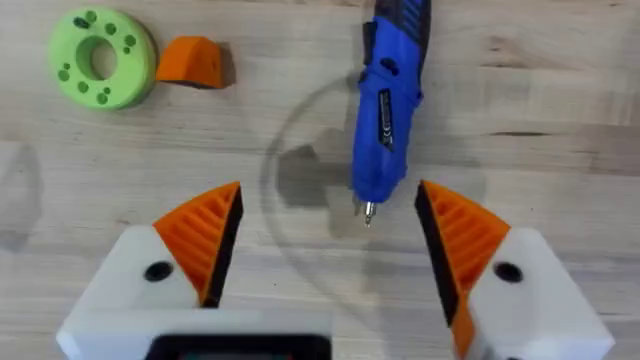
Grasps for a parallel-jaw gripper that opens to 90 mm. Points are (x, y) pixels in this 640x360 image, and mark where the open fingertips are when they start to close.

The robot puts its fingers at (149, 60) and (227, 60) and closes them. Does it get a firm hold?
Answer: Yes

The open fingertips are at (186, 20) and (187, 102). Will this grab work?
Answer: Yes

